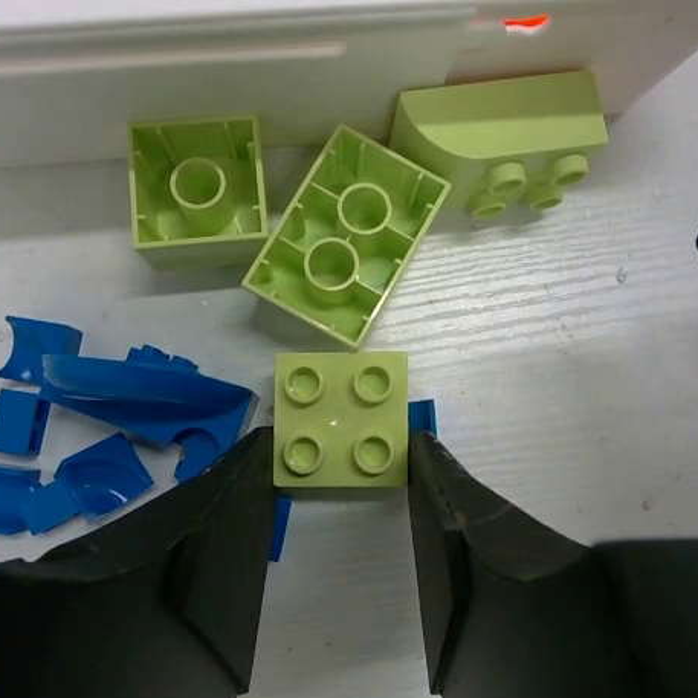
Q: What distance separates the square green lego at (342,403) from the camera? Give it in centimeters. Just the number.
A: 14.1
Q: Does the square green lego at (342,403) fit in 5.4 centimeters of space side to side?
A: Yes
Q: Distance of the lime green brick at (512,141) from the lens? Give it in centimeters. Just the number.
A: 14.0
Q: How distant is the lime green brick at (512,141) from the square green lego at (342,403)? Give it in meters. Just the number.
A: 0.073
